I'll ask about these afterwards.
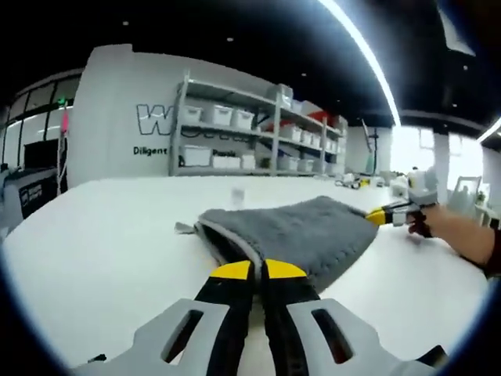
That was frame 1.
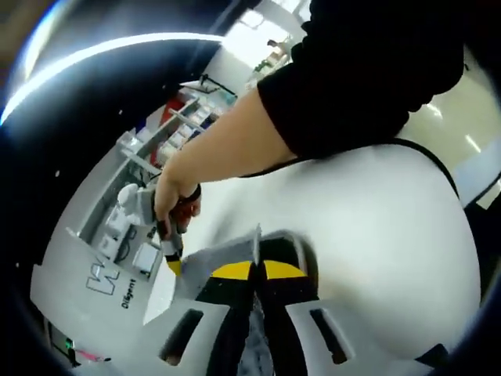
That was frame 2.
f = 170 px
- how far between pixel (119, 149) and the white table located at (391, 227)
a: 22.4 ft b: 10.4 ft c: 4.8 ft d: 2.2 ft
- b
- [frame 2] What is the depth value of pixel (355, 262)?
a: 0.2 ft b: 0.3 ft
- b
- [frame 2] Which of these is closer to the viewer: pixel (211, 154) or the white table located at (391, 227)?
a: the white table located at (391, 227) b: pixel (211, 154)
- a
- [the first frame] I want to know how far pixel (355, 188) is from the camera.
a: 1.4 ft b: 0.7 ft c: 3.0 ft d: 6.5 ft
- c
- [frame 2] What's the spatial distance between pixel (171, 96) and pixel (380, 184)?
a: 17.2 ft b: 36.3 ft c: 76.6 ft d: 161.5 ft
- a
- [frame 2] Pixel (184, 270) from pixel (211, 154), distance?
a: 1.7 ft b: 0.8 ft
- b
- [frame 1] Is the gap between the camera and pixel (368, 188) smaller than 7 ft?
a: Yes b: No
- a
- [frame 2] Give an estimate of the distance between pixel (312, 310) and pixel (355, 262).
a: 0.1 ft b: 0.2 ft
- b
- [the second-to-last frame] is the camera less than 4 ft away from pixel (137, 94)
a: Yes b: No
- b
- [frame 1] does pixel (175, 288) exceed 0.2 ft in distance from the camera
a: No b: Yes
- b
